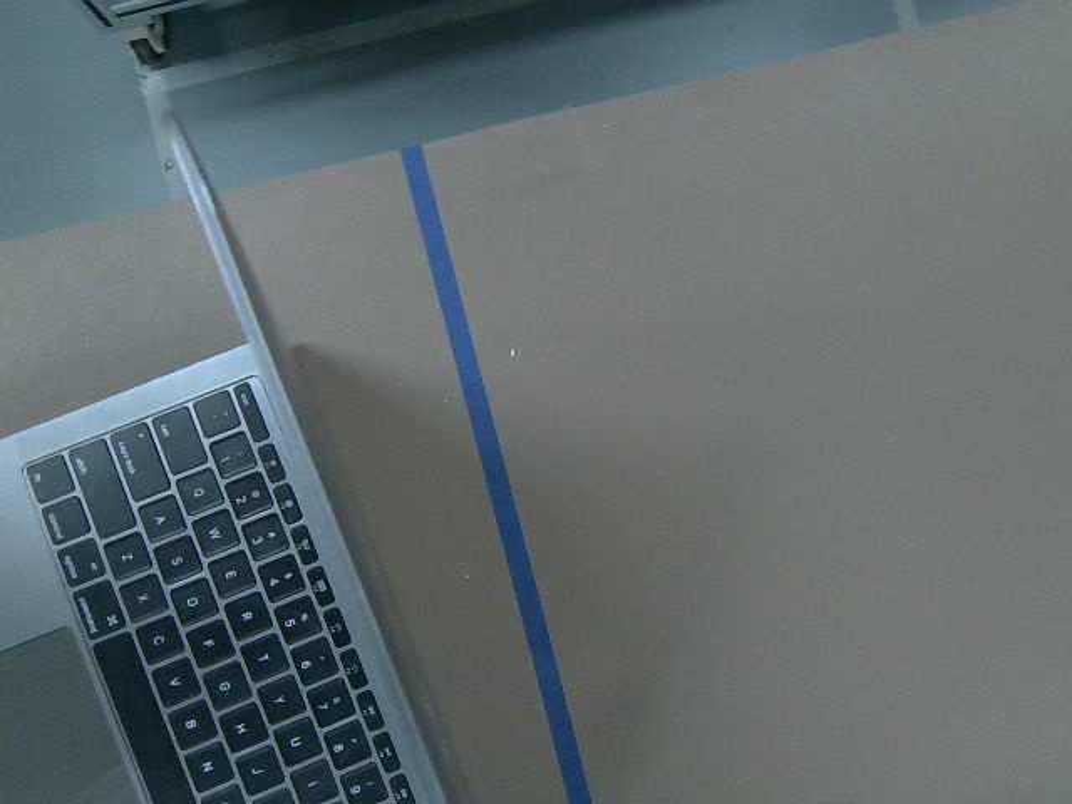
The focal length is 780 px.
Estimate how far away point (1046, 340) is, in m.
0.37
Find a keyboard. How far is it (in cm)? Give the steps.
Position in the image: (221, 637)
Opposite edges: (103, 678), (332, 589)
Span in the image = sqrt((332 - 103)^2 + (678 - 589)^2) = 246 px
Actual span: about 10.2 cm
Depth = focal length * actual span / span in the image = 780 * 10.2 / 246 = 32.3 cm
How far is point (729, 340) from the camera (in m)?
0.37
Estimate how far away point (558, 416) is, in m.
0.36
